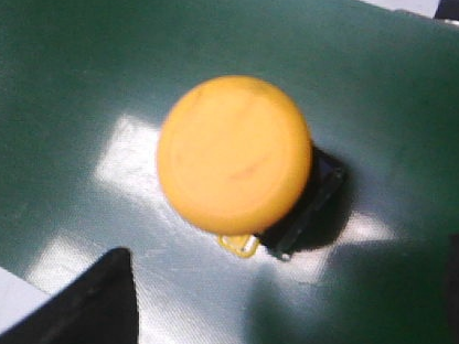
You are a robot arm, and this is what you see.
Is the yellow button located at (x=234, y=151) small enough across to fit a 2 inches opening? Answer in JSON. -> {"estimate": true}
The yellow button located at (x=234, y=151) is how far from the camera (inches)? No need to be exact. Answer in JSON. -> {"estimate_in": 5}
